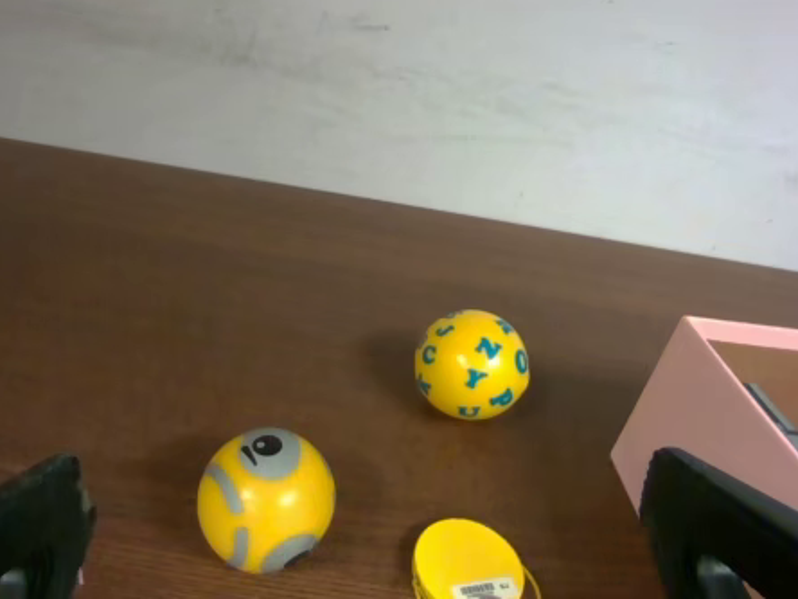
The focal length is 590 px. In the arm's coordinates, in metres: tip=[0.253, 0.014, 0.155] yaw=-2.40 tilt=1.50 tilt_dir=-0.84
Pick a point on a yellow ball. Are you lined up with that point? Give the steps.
Yellow ball: pixel (268, 481)
Going straight down, the gripper lands: below the picture
Error right in the picture ≈ -0.022 m
Error up in the picture ≈ 0.092 m
Picture right, in the arm's axes = (cos(yaw), sin(yaw)) = (cos(-2.40), sin(-2.40)) = (-0.737, -0.675)
Picture up, in the arm's axes = (-sin(yaw), cos(yaw)) = (0.675, -0.737)
Move = error right × picture right + error up × picture up = -0.022 × (-0.737, -0.675) + 0.092 × (0.675, -0.737) = (0.078, -0.053) m
New position = tip + move = (0.253, 0.014) + (0.078, -0.053) = (0.331, -0.039) m
Distance to move = √(0.078² + (-0.053)²) = 0.094 m
Lined up (within 0.02 m)? 0.094 ≥ 0.02, so no
